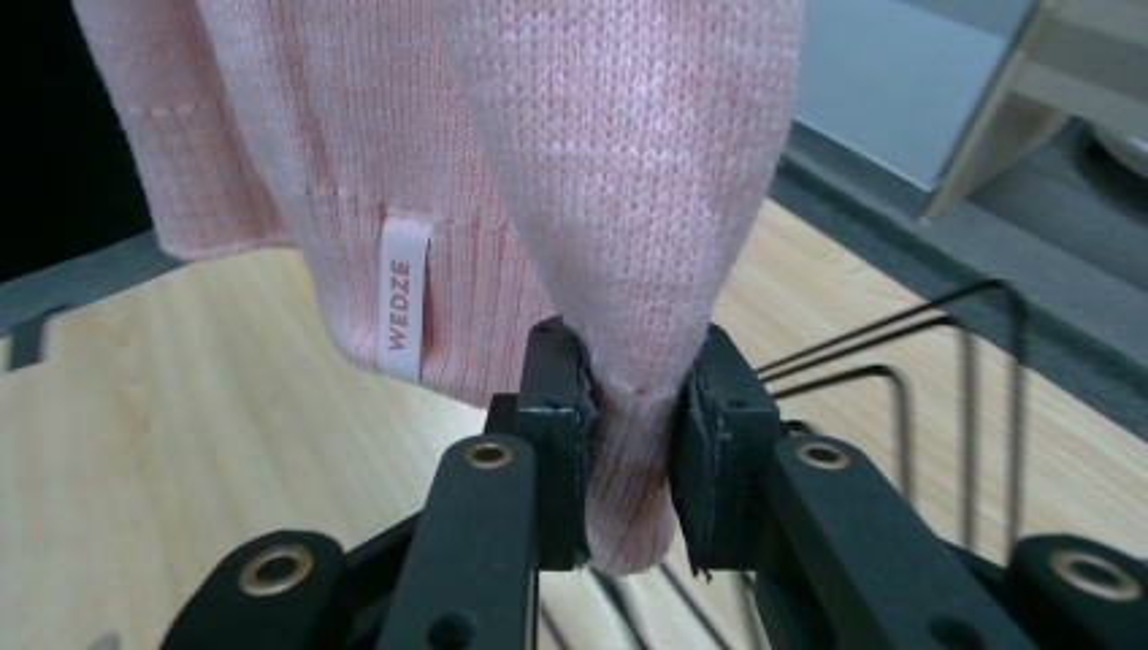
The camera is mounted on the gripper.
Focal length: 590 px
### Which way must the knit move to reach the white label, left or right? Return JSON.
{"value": "left"}

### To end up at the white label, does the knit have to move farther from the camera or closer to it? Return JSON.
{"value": "farther"}

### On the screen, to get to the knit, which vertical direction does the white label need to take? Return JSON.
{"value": "down"}

